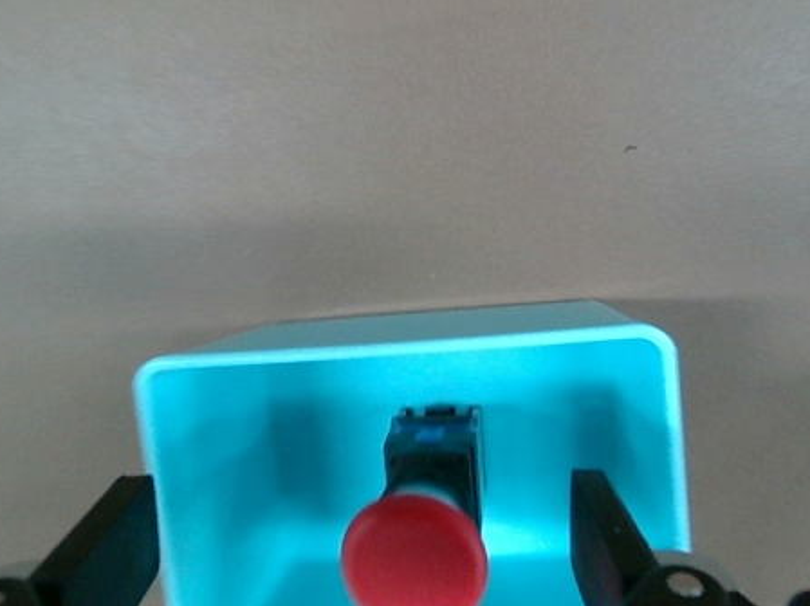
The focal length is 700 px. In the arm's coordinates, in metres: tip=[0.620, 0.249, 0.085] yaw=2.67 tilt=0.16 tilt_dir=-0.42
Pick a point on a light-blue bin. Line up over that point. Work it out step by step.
Light-blue bin: at (264, 422)
Spot straight below the gripper: (423, 372)
Offset right in the image: about -0.058 m
Offset up in the image: about -0.018 m
Image right, in the arm's axes = (cos(yaw), sin(yaw)) = (cos(2.67), sin(2.67)) = (-0.891, 0.454)
Image up, in the arm's axes = (-sin(yaw), cos(yaw)) = (-0.454, -0.891)
Move = offset right * image right + offset up * image up = -0.058 * (-0.891, 0.454) + (-0.018) * (-0.454, -0.891) = (0.060, -0.010) m
New position = tip + move = (0.620, 0.249) + (0.060, -0.010) = (0.680, 0.239) m
Length of the move = sqrt(0.060^2 + (-0.010)^2) = 0.061 m
Already lined up (within 0.02 m)? 0.061 >= 0.02, so no
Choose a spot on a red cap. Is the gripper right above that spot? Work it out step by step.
Red cap: at (415, 567)
Spot straight below the gripper: (423, 372)
Offset right in the image: about 0.009 m
Offset up in the image: about -0.027 m
Image right, in the arm's axes = (cos(yaw), sin(yaw)) = (cos(2.67), sin(2.67)) = (-0.891, 0.454)
Image up, in the arm's axes = (-sin(yaw), cos(yaw)) = (-0.454, -0.891)
Move = offset right * image right + offset up * image up = 0.009 * (-0.891, 0.454) + (-0.027) * (-0.454, -0.891) = (0.004, 0.028) m
New position = tip + move = (0.620, 0.249) + (0.004, 0.028) = (0.624, 0.277) m
Length of the move = sqrt(0.004^2 + 0.028^2) = 0.028 m
Lined up (within 0.02 m)? 0.028 >= 0.02, so no
